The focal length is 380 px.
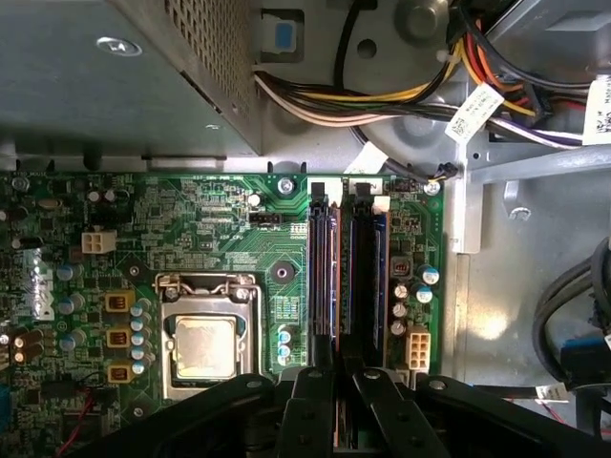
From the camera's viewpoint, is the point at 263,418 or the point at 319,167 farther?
the point at 319,167

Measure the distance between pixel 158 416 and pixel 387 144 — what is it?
15.9 cm

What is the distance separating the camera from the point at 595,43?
14.3 cm

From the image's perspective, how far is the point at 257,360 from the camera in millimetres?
191

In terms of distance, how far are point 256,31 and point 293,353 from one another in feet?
0.524

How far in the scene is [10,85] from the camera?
0.255ft

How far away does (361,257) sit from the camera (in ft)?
0.549

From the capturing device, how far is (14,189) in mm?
187

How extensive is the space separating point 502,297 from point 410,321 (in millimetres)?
63

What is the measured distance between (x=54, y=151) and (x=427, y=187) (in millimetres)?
180

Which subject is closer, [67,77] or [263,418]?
[67,77]

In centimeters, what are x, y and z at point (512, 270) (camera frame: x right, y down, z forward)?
(11.4, 2.1, 20.8)

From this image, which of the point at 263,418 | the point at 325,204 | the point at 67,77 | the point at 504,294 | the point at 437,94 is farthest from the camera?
the point at 504,294

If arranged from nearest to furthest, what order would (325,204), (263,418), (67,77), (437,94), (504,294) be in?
(67,77), (263,418), (325,204), (437,94), (504,294)

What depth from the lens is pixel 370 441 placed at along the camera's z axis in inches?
3.58

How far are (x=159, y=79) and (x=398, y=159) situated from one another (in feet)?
0.474

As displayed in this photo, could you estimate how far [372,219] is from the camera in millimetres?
169

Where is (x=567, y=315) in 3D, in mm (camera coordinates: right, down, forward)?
(147, 46, 210)

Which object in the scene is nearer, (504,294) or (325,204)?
(325,204)

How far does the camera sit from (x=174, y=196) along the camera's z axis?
0.188 m

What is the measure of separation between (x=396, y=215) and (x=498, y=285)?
75 millimetres

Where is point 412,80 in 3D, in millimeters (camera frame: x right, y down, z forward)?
(55, -78, 192)

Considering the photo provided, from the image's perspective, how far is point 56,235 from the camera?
0.189m
